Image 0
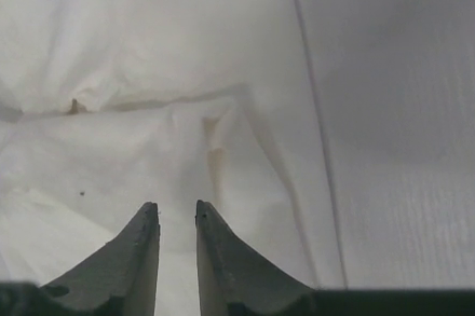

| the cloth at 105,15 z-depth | 21.1cm |
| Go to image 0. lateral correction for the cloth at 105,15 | 3.7cm to the left |
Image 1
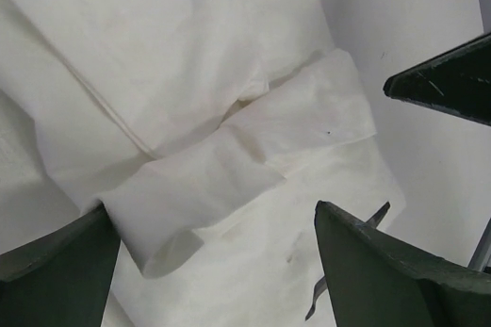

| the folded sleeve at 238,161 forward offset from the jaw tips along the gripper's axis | 4.7cm |
